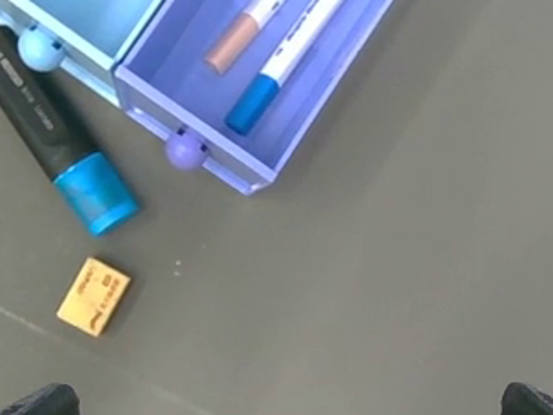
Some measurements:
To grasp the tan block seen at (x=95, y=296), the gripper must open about 2.2 centimetres.
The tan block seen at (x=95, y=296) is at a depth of 33.9 centimetres.
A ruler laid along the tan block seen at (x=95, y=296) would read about 3.3 centimetres.
